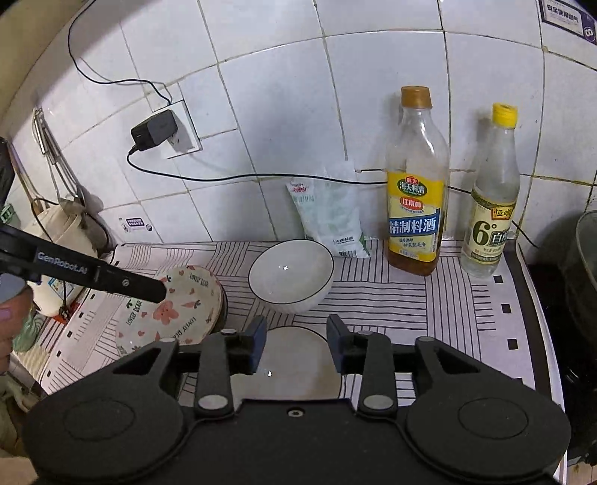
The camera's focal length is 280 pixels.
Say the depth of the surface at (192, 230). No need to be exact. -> 0.55 m
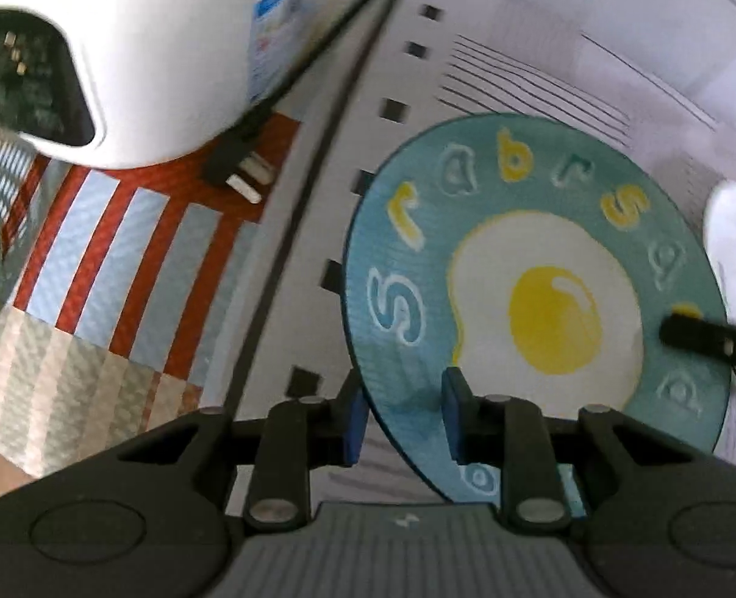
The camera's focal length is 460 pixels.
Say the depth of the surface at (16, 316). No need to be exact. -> 0.21 m
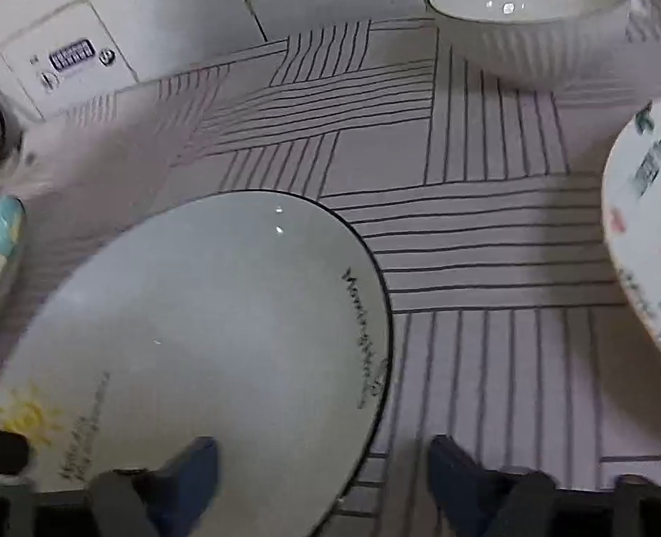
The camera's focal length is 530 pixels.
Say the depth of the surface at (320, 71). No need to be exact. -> 0.39 m
